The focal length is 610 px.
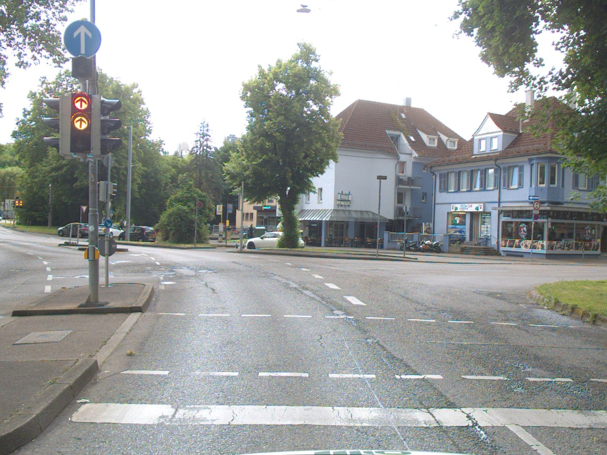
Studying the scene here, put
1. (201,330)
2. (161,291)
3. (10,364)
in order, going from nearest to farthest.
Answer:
(10,364) → (201,330) → (161,291)

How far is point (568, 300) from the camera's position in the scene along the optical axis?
12.6m

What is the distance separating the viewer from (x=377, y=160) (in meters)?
58.1

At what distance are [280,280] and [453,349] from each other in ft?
31.0

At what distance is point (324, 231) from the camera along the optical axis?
5822 cm

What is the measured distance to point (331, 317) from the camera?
1026 cm

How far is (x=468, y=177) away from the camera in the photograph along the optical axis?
5037cm

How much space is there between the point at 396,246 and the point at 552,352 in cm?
4401

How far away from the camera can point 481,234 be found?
1941 inches

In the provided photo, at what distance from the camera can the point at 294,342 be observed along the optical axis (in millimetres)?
8039

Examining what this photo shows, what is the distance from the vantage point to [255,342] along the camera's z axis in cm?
802

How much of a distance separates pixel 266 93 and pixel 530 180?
68.5 ft

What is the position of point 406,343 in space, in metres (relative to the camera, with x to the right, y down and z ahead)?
(1.35, 1.46, 8.00)

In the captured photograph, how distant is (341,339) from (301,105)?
29.1 m

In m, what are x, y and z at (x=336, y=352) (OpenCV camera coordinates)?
(0.40, 1.44, 7.42)

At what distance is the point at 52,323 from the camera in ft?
30.8

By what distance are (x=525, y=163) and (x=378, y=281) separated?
1220 inches

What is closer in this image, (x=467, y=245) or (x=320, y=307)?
(x=320, y=307)

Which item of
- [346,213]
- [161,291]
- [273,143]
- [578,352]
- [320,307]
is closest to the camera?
[578,352]

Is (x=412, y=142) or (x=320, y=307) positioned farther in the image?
(x=412, y=142)

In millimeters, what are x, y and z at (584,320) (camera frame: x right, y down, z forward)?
(5124, 1621, 10957)

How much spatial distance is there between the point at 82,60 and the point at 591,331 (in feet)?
29.5

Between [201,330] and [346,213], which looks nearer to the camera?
[201,330]
